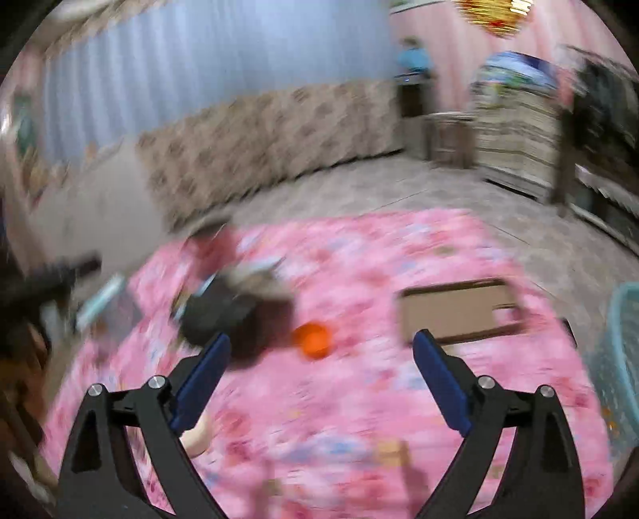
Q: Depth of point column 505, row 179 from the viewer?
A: Somewhere near 1.500 meters.
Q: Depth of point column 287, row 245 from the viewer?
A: Somewhere near 0.396 meters.
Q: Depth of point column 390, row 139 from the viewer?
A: Somewhere near 2.612 meters.
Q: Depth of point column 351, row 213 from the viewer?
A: Somewhere near 1.552 meters.
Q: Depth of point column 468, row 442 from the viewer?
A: Somewhere near 0.042 meters.
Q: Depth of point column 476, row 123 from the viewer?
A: Somewhere near 1.514 meters.
